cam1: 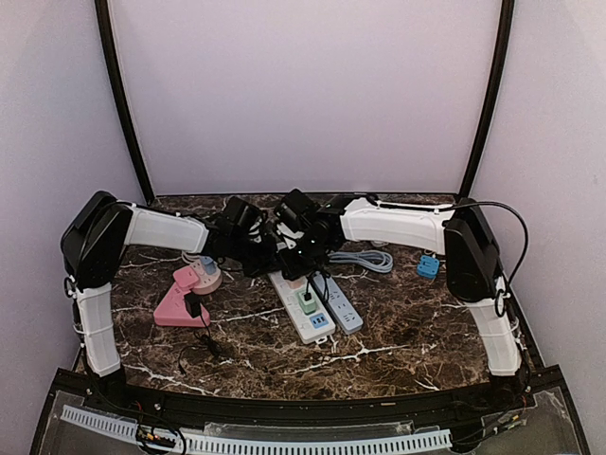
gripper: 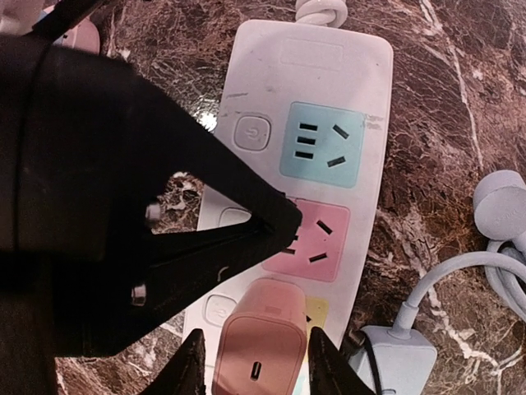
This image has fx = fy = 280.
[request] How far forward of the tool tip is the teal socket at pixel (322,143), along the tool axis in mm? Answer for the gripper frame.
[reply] roughly 54mm
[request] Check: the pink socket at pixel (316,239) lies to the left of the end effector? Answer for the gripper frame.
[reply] no
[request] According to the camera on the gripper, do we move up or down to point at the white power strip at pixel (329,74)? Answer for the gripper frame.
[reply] up
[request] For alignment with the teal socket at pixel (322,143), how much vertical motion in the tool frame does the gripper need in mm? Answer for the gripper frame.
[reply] 58mm up
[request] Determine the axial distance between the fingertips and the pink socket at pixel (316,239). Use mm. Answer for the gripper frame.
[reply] roughly 37mm
